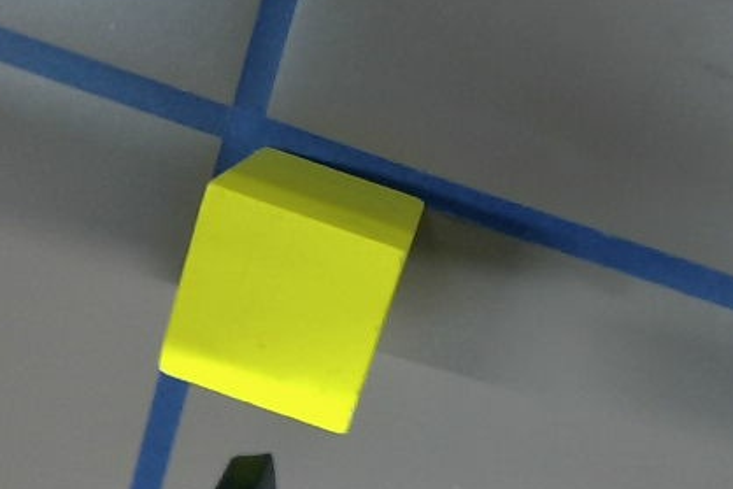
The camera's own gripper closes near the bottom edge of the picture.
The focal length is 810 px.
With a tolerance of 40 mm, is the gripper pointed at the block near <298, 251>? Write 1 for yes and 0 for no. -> 0
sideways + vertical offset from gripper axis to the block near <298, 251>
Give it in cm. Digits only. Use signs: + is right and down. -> [-4.9, -3.7]
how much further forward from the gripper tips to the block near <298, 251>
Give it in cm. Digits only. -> 3.3
